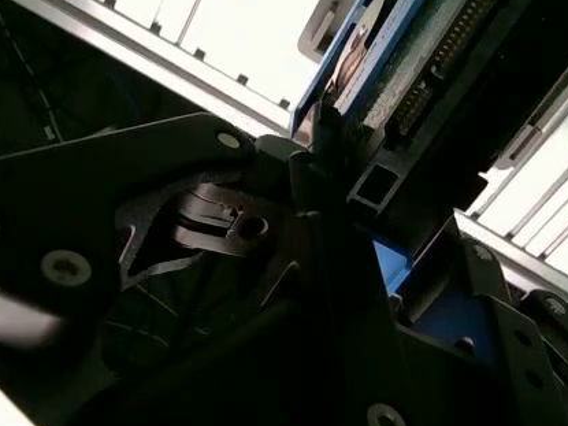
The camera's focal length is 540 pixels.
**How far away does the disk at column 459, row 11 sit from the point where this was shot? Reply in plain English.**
Roughly 0.102 m.

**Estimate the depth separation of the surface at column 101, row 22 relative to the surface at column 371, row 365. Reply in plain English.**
0.367 m behind.

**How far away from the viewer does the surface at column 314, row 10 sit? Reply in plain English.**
Around 0.406 m.

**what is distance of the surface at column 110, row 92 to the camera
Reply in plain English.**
It's about 1.357 m away.

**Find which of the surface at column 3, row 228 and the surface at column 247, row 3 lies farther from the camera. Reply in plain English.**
The surface at column 247, row 3, I'd say.

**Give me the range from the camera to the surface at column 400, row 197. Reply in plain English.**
I'd estimate 0.118 m.

